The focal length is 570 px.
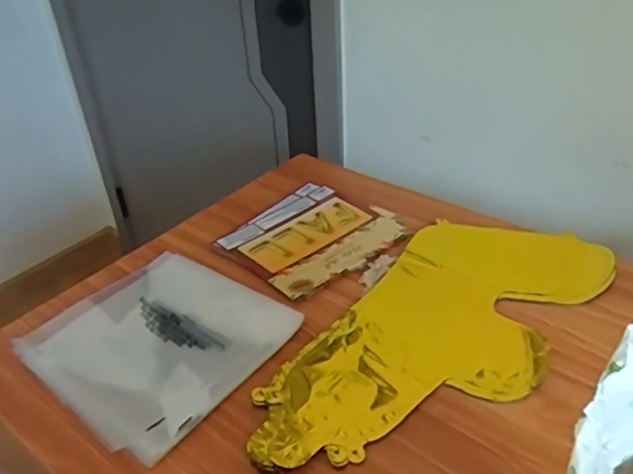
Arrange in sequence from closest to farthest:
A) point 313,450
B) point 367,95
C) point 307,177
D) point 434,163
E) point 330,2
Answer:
1. point 313,450
2. point 307,177
3. point 330,2
4. point 367,95
5. point 434,163

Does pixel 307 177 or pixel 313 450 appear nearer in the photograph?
pixel 313 450

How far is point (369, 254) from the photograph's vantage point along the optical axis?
673 millimetres

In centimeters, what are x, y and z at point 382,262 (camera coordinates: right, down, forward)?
(7.7, 3.0, 66.1)

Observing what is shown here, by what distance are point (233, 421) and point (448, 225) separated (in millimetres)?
368

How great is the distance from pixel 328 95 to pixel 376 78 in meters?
0.09

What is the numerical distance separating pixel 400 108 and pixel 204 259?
21.73 inches

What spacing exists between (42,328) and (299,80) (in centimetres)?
69.7

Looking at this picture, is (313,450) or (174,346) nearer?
(313,450)

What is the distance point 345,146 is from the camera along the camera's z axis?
107.5 cm

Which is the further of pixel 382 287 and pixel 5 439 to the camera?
pixel 5 439

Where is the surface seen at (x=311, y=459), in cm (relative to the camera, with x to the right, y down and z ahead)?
(-0.4, 18.0, 46.0)

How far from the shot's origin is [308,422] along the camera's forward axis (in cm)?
48.4

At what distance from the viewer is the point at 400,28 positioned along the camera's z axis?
100.1 cm

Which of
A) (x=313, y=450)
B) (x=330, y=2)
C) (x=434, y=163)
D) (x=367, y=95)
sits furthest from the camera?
(x=434, y=163)

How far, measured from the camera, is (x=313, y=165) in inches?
33.97

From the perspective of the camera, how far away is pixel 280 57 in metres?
1.07

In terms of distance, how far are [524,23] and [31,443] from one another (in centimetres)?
102.2

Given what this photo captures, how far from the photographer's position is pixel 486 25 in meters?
1.05

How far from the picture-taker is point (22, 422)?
1.681ft

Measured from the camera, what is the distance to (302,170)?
85.1cm

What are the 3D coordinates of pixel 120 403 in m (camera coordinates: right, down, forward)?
(-0.175, 0.149, 0.506)

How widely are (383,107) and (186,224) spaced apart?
0.49m
